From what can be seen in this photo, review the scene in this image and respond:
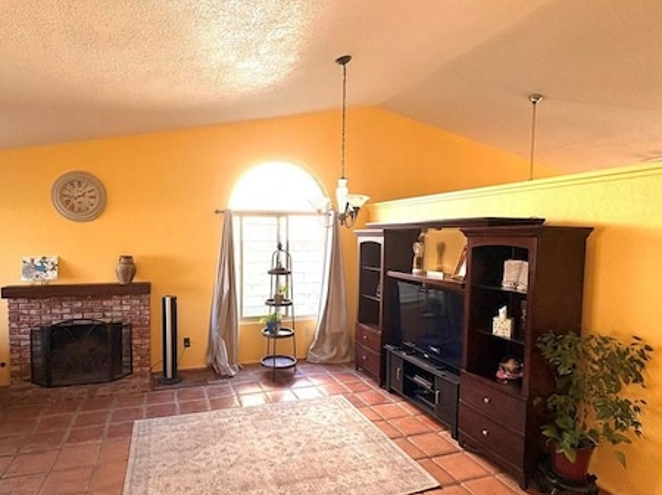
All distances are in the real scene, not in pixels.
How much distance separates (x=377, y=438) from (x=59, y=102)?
12.0 ft

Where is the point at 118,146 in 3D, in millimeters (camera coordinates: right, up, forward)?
(-2407, 1140, 4303)

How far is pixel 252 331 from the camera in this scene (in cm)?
505

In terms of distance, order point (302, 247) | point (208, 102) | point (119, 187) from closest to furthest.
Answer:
point (208, 102)
point (119, 187)
point (302, 247)

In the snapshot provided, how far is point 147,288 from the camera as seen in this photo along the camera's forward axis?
429 centimetres

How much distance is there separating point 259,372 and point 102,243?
7.72 ft

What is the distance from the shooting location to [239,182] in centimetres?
486

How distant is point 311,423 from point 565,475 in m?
1.81

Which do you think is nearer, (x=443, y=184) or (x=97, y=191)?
(x=97, y=191)

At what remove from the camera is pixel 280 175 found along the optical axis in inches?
206

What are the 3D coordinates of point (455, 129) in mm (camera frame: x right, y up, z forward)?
(1625, 1586, 5833)

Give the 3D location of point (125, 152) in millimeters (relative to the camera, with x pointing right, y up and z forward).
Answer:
(-2337, 1079, 4335)

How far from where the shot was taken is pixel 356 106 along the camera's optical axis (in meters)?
5.31

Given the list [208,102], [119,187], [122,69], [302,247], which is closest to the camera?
[122,69]

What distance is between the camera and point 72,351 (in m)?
4.06

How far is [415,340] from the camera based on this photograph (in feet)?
13.7

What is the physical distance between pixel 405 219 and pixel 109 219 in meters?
3.39

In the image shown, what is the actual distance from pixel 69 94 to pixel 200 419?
2.87 m

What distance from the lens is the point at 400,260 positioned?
450cm

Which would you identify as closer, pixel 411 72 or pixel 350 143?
pixel 411 72

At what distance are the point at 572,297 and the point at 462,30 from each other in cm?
203

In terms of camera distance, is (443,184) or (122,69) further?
(443,184)

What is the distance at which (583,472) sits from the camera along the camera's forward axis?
2.67 meters
